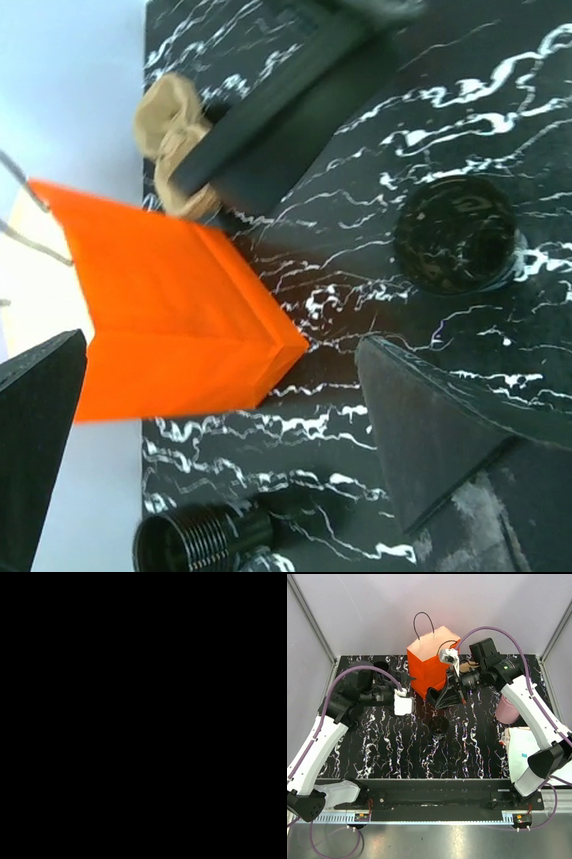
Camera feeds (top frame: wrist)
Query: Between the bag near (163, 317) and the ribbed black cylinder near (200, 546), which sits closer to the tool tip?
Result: The bag is the closer one.
